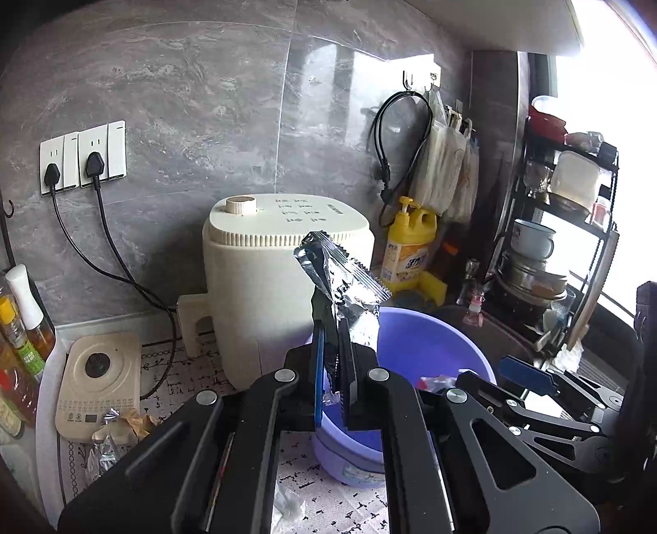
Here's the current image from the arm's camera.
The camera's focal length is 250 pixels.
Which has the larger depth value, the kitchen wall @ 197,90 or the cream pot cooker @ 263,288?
The kitchen wall
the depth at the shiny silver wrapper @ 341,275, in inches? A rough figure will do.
Approx. 6 inches
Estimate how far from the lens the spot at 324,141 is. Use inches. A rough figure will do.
Approx. 17 inches
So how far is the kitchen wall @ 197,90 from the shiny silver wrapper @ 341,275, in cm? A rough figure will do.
Approx. 37 centimeters
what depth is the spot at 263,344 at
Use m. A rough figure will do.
Approx. 0.27 meters
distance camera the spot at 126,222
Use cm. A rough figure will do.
Approx. 31 centimeters
